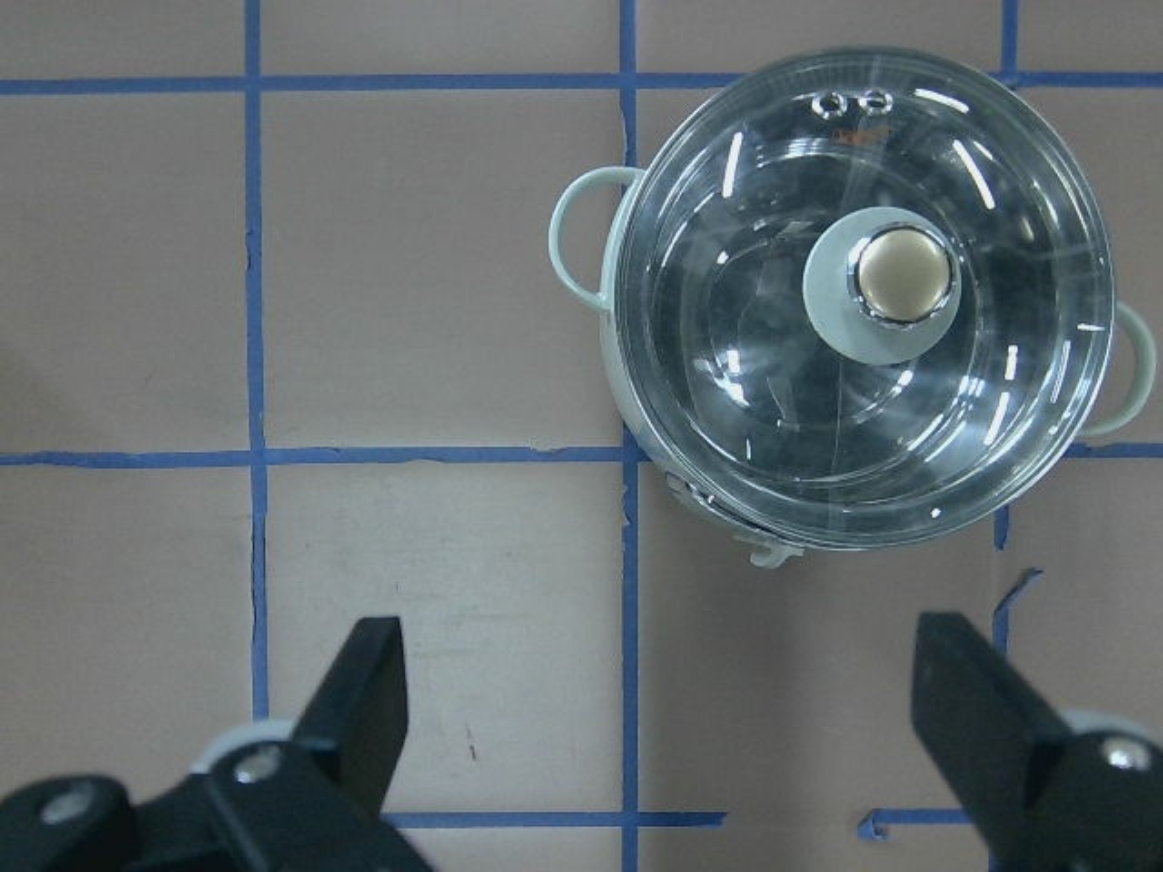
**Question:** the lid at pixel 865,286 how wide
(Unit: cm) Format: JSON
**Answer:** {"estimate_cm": 23.6}

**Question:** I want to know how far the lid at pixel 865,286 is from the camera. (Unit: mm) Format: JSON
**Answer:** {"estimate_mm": 346}

